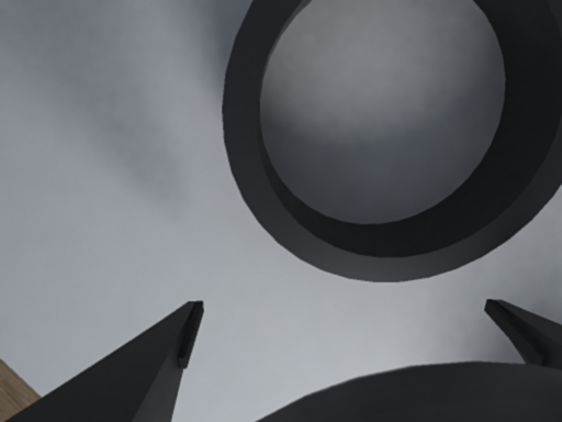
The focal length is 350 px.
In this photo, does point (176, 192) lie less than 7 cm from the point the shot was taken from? no
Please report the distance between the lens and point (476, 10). 9.9 cm
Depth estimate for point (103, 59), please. 10.2 cm
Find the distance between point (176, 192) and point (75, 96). 4.1 cm
